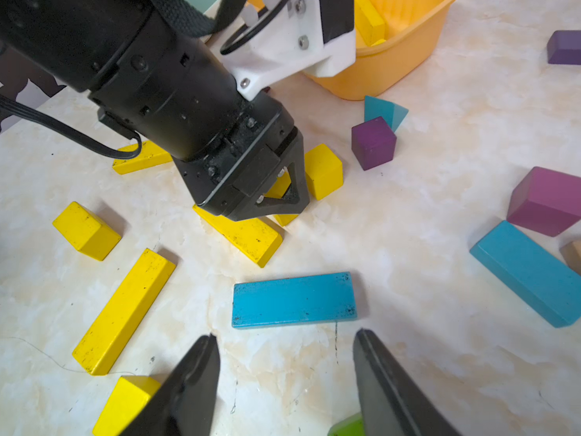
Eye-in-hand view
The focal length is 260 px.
the pink cube at pixel (549, 196) vertical displacement from fingertip boresight, wrist camera (inches; count up as positive) ... 0.4
the yellow cube at pixel (80, 226) range from camera (inches) ... 10.0
the small block at pixel (547, 284) left-right offset from the gripper axis (inches; use signs: + is right) ... 6.4
the pink cube at pixel (549, 196) depth along approach from the gripper tips (inches) ... 3.8
